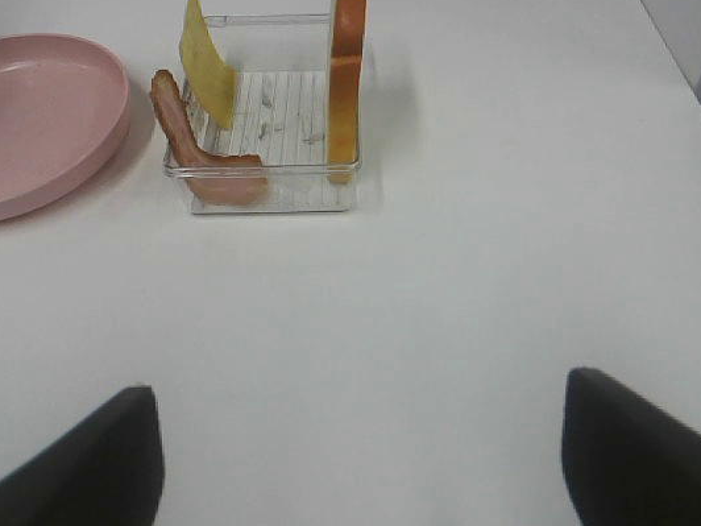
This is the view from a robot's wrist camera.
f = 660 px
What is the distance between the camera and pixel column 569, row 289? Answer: Roughly 425 mm
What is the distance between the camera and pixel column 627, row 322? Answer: Roughly 408 mm
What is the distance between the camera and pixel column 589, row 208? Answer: Roughly 469 mm
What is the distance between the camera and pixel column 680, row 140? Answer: Roughly 513 mm
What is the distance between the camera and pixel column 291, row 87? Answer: Roughly 567 mm
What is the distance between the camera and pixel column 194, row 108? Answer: Roughly 499 mm
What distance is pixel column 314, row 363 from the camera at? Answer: Roughly 396 mm
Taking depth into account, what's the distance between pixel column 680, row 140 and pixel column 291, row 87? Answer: Roughly 316 mm
